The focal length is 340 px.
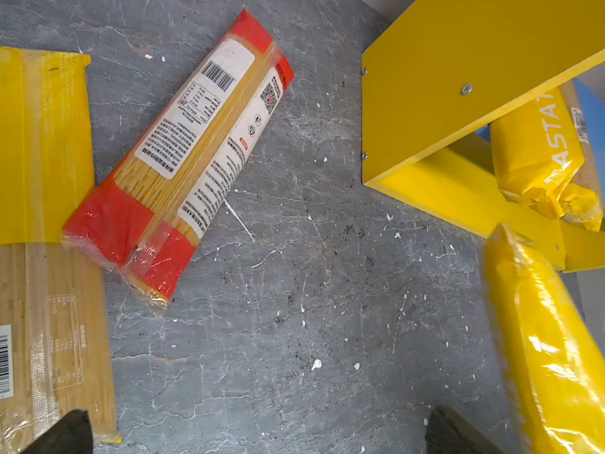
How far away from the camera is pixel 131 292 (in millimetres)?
253

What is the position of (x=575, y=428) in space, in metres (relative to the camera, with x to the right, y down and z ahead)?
(0.151, 0.106, 0.212)

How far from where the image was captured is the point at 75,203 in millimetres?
230

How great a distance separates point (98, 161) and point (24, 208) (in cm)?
7.5

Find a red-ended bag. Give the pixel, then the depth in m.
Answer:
[190, 156], 0.286 m

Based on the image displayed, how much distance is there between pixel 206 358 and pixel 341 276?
0.561 ft

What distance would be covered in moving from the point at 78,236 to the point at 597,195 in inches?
17.13

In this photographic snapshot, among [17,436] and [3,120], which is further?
[3,120]

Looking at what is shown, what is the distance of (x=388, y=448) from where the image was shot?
36.1 centimetres

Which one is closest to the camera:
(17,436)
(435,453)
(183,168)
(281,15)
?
(435,453)

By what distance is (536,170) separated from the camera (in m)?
0.30

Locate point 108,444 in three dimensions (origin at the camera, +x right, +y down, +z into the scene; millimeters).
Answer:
(-135, 141, 221)

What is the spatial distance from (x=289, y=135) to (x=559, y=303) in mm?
278

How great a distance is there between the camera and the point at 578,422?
0.698 ft

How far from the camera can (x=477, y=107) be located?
335mm

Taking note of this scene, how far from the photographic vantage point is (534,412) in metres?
0.21

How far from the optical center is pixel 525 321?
217mm

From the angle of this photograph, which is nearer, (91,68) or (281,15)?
(91,68)
